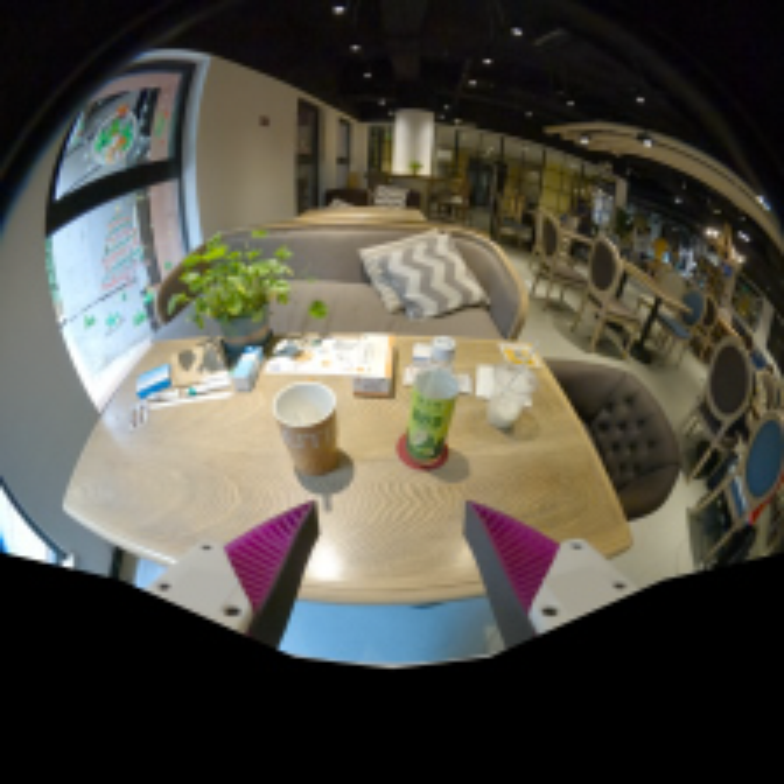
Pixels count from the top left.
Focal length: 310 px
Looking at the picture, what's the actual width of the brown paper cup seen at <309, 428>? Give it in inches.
about 2.8 inches
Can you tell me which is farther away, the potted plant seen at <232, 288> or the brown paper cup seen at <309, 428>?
the potted plant
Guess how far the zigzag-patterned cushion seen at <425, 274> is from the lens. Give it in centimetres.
about 131.8 centimetres
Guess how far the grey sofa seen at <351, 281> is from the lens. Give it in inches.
about 62.6 inches
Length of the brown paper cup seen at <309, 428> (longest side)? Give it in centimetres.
about 13.9 centimetres
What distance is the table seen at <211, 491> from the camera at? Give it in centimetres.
about 41.9 centimetres
